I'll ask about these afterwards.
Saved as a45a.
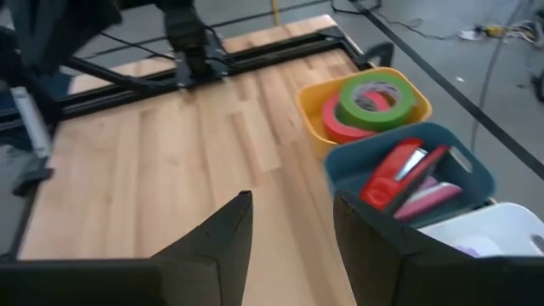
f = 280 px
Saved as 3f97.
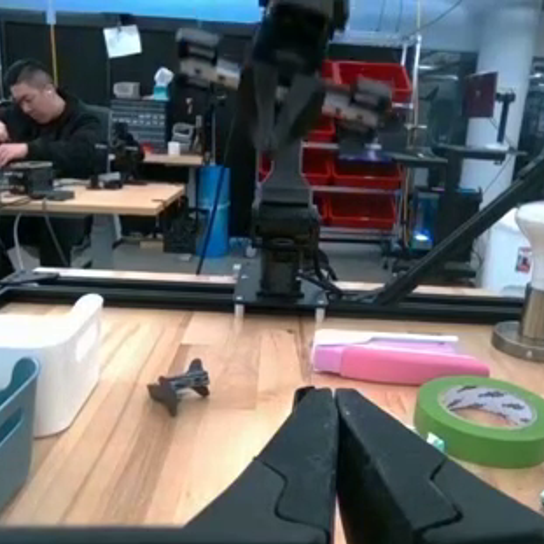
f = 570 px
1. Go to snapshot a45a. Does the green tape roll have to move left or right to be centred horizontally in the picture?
left
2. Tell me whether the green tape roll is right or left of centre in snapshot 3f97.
right
